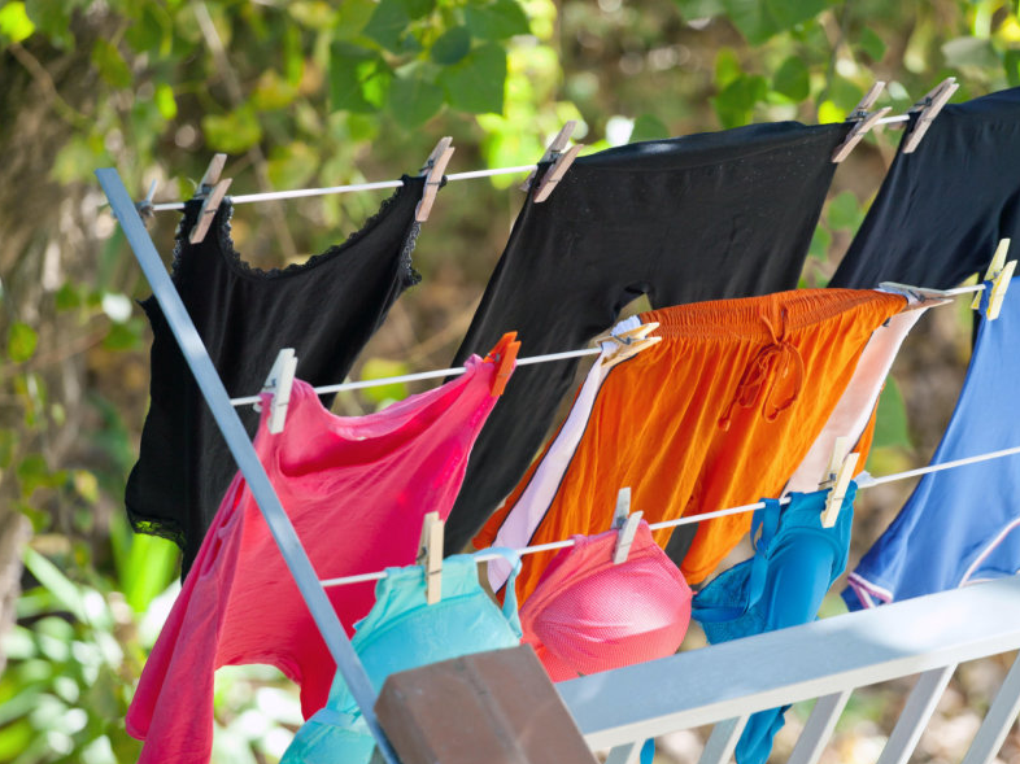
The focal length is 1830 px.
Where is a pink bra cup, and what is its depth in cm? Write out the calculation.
Position in the image: (606, 607)
Edge pixels: (523, 638), (683, 579)
Span in the image = sqrt((683 - 523)^2 + (638 - 579)^2) = 171 px
Physical span: about 14.7 cm
Depth = focal length * physical span / span in the image = 1830 * 14.7 / 171 = 157.3 cm
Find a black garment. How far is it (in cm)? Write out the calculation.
Position in the image: (633, 254)
Edge pixels: (447, 523), (848, 126)
Span in the image = sqrt((848 - 447)^2 + (523 - 126)^2) = 564 px
Physical span: about 50.1 cm
Depth = focal length * physical span / span in the image = 1830 * 50.1 / 564 = 162.6 cm
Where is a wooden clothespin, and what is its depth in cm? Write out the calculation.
Position in the image: (432, 554)
Edge pixels: (431, 603), (432, 513)
Span in the image = sqrt((432 - 431)^2 + (603 - 513)^2) = 90 px
Physical span: about 7.0 cm
Depth = focal length * physical span / span in the image = 1830 * 7.0 / 90 = 142.3 cm
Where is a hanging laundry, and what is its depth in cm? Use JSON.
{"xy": [336, 533], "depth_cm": 155.1}
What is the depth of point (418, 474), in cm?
154.4
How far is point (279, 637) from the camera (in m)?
1.603
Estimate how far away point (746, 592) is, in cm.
165.1
